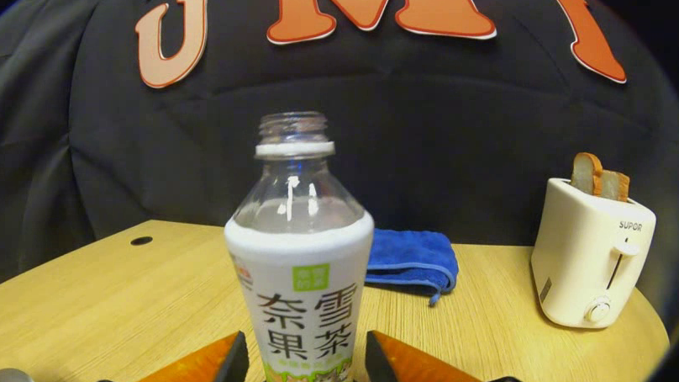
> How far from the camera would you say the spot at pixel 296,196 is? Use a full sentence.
The distance from the camera to the spot at pixel 296,196 comes out to 8.3 centimetres.
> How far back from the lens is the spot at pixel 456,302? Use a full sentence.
The camera is separated from the spot at pixel 456,302 by 26.1 centimetres.
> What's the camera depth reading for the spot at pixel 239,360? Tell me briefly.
The depth at the spot at pixel 239,360 is 10.6 centimetres.
